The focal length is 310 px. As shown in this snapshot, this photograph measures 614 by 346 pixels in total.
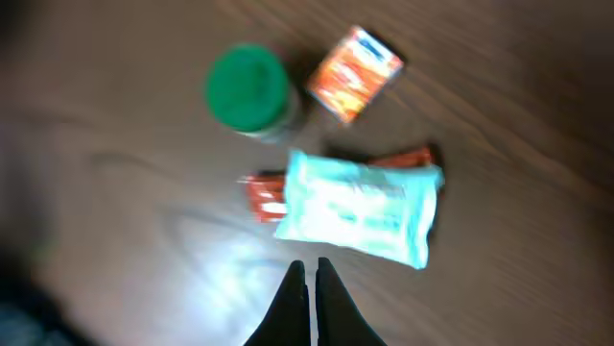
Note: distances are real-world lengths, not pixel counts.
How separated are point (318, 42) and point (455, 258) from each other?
24.6 cm

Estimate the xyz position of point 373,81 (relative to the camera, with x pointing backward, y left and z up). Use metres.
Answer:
(-0.277, -0.062, 0.081)

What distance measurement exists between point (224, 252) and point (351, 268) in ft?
0.427

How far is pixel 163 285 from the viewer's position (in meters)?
0.332

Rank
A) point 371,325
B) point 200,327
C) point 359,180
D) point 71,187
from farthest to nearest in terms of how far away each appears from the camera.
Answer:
point 71,187, point 200,327, point 371,325, point 359,180

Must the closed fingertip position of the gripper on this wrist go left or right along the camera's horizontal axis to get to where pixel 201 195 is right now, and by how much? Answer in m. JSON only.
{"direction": "left", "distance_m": 0.108}

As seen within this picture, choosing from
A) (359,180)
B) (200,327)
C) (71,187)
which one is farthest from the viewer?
(71,187)

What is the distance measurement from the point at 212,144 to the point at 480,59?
27.6cm

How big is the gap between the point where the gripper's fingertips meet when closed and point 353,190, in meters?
0.170

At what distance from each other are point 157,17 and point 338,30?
204 millimetres

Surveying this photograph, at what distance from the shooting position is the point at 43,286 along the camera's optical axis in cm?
35.7

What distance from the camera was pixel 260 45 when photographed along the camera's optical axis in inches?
12.82

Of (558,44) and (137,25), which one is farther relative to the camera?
(137,25)

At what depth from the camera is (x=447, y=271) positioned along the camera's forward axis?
286 millimetres

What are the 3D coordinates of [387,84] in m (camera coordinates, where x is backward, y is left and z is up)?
(-0.302, -0.080, 0.085)

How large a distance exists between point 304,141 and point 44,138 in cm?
31.2

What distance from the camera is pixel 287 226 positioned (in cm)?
28.1

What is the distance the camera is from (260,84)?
0.236m

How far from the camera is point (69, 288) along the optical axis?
35.1 centimetres

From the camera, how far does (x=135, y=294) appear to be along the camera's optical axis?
1.106ft

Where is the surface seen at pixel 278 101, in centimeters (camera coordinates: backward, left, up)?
(-23.4, 1.9, 5.3)

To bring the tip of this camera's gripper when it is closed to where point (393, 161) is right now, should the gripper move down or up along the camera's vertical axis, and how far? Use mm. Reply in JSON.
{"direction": "up", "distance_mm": 44}

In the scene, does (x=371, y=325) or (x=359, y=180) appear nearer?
(x=359, y=180)

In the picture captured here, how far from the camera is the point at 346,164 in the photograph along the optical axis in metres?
0.271

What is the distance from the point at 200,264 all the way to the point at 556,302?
0.335 m

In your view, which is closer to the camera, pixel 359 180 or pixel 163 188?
pixel 359 180

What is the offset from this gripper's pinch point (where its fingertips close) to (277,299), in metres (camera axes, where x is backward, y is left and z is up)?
(0.024, 0.006, 0.006)
